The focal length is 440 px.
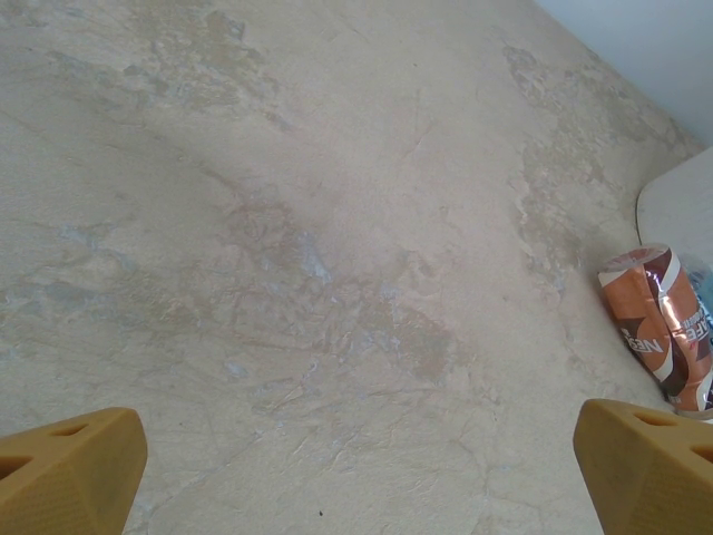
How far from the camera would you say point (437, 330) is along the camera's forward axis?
28.8cm

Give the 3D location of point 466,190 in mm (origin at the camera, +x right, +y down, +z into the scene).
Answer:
(93, -61, 353)

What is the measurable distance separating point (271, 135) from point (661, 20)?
1.864ft

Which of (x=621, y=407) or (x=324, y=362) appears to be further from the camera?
(x=324, y=362)

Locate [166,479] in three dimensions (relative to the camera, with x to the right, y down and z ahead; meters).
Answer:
(-0.082, 0.095, 0.190)

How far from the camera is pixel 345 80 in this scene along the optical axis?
33.3 centimetres

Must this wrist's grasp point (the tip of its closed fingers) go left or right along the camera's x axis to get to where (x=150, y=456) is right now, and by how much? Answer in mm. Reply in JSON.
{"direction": "left", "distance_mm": 90}

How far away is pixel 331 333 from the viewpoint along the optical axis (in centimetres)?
25.2

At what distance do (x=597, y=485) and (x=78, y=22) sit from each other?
318 millimetres

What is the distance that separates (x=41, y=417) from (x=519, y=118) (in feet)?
1.45

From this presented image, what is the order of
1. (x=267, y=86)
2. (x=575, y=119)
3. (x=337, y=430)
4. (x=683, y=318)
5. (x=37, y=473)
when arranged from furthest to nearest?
(x=575, y=119) > (x=683, y=318) > (x=267, y=86) > (x=337, y=430) > (x=37, y=473)

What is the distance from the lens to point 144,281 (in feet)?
0.70

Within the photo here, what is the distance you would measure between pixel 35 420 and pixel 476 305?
261 millimetres

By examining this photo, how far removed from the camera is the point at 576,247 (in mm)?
398

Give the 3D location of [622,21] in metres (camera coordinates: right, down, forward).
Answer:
(0.353, -0.318, 0.561)

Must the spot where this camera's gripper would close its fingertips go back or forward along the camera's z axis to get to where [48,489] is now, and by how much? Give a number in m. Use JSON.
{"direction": "back", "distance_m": 0.025}

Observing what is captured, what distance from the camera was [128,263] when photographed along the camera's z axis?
21.4cm

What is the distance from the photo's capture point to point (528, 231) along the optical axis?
1.221ft

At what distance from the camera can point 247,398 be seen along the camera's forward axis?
0.714 ft

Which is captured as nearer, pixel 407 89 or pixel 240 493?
pixel 240 493

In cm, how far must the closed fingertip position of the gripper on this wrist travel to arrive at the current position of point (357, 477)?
15.6

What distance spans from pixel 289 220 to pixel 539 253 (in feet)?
0.74

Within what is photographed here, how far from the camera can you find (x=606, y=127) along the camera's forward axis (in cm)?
51.9

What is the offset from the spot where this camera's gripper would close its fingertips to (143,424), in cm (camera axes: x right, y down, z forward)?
(-9.4, 3.7, 9.9)

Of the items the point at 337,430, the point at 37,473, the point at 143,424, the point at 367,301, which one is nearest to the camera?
the point at 37,473

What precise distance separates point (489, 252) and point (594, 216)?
0.17 metres
